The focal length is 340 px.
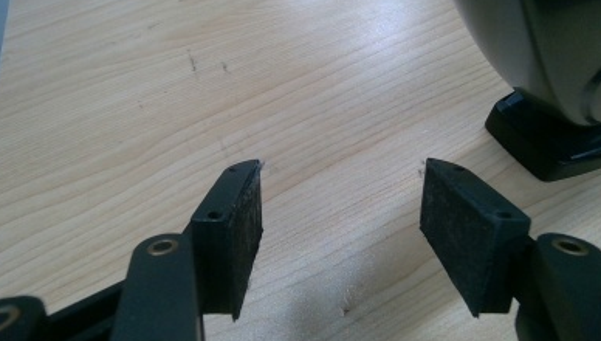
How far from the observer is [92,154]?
0.21m

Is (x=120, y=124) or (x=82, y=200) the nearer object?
(x=82, y=200)

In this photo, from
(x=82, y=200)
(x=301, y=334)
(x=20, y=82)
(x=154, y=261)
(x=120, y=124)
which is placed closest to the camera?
(x=154, y=261)

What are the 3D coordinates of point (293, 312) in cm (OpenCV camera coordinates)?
(-0.3, 6.0, 14.2)

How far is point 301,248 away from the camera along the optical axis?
15.7cm

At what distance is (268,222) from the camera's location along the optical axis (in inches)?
6.58

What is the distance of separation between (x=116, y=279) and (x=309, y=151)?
0.12 metres

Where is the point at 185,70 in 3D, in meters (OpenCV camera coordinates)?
(-0.084, -0.073, 0.245)

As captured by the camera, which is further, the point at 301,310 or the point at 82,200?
the point at 82,200

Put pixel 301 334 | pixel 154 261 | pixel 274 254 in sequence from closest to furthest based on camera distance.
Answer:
pixel 154 261
pixel 301 334
pixel 274 254

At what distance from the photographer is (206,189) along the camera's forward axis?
0.18 meters

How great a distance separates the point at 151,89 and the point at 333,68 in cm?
13.0

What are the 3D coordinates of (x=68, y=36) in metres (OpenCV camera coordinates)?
(-0.205, -0.119, 0.298)

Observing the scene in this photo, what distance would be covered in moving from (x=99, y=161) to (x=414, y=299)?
0.19m

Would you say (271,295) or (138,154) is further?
(138,154)

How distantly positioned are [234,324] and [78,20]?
1.043ft

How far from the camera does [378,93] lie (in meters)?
0.20

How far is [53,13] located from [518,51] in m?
0.40

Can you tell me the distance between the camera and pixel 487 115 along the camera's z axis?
183 mm

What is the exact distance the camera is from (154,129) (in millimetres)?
216

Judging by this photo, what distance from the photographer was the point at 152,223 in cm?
17.7

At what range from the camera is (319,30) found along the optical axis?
0.818 feet

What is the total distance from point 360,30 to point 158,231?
0.623 ft
